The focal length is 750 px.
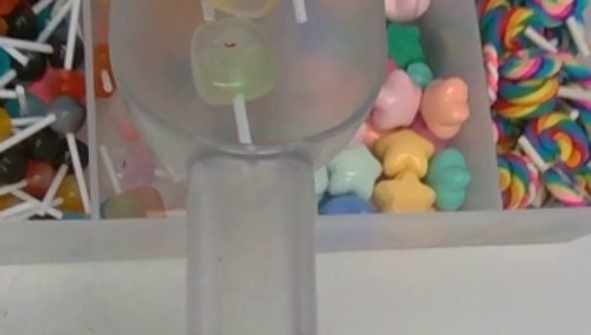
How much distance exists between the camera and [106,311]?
0.281m

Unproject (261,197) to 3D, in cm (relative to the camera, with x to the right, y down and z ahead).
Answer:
(-0.7, 0.6, 14.3)

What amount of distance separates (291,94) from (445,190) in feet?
0.525

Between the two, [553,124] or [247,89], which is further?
[553,124]

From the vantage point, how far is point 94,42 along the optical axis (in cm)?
26.9

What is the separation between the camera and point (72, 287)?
28.0cm

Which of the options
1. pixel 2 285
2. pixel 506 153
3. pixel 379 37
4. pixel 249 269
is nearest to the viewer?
pixel 249 269

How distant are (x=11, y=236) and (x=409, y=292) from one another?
0.161 metres

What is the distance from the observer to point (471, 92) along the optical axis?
29.9cm

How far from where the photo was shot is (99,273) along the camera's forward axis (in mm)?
285

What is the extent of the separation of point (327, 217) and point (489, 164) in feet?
0.216

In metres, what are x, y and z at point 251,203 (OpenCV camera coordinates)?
(-0.008, 0.007, 0.142)

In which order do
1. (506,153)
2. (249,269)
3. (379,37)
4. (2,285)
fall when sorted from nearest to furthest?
(249,269) → (379,37) → (2,285) → (506,153)

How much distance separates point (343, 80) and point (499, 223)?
158 millimetres

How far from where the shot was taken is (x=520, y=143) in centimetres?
31.9

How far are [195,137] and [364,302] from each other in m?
0.181

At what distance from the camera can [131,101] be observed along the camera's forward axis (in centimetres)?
14.9

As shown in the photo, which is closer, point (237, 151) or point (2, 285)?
point (237, 151)

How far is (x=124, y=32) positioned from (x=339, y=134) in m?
0.047

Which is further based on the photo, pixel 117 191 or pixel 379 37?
pixel 117 191

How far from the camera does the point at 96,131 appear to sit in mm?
265

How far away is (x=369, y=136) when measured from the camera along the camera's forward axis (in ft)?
1.018

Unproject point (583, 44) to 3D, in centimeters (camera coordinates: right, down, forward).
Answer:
(12.3, -5.2, 33.6)
